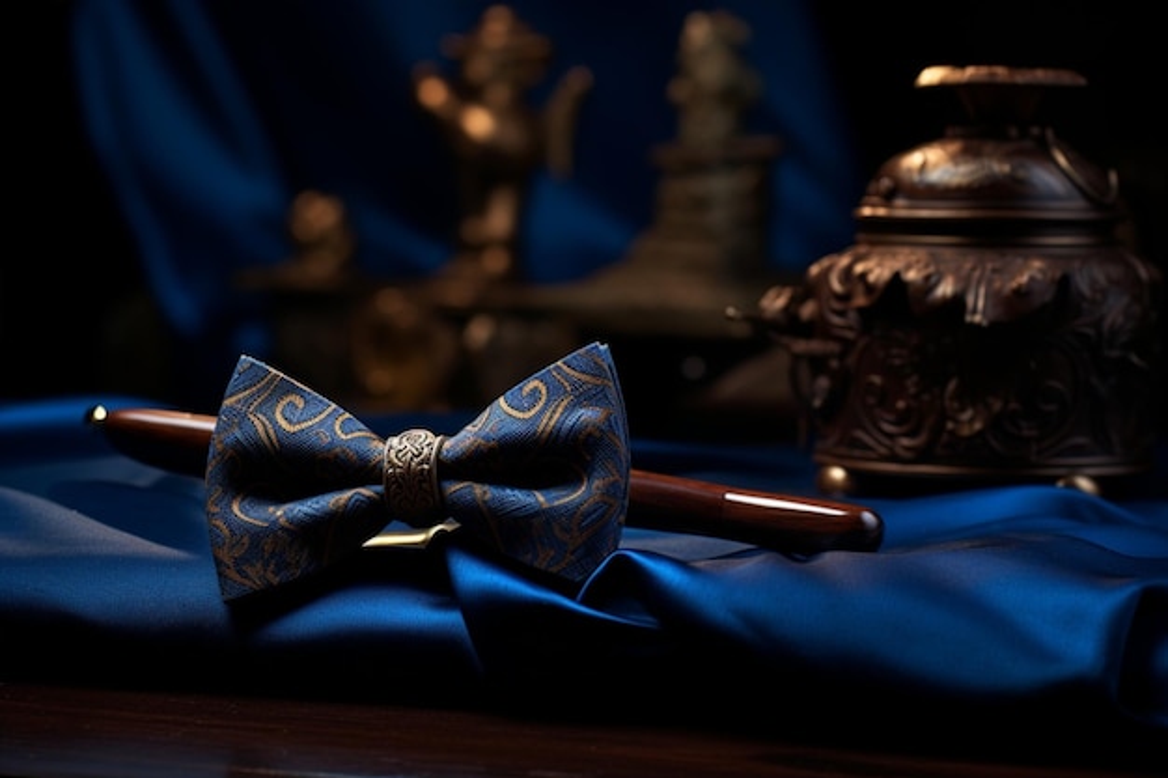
Question: What's the distance from my viewpoint to the blurred brass statue located at (711, 79) in centimetres? Just the number.
Answer: 153.5

Question: Is the wooden pen located at (646, 489) bigger than the blue bow tie located at (417, 474), or the other way around?
Answer: wooden pen

Question: Width of the ornate metal urn located at (980, 312) greater than 5.5 centimetres? Return a boolean.
Answer: True

Question: Sanity check: how long is the urn lid located at (993, 168) really in centimetres? Just the number.
Answer: 7.6

Question: What's the grasp width for the wooden pen located at (646, 489) in centimetres? Just the number.
Answer: 1.4

Question: how wide the bow tie wing located at (286, 482) is in centimetres? Just the number.
Answer: 4.4

